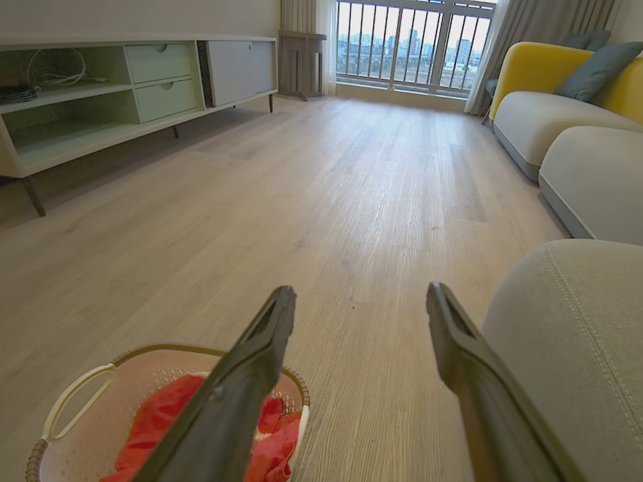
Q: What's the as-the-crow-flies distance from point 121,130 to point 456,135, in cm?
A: 212.9 cm
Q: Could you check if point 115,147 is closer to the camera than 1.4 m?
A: no
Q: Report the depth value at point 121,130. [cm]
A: 140.8 cm
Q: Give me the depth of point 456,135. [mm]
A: 2430 mm
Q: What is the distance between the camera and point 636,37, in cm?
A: 217.0 cm
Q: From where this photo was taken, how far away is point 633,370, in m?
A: 0.251 m
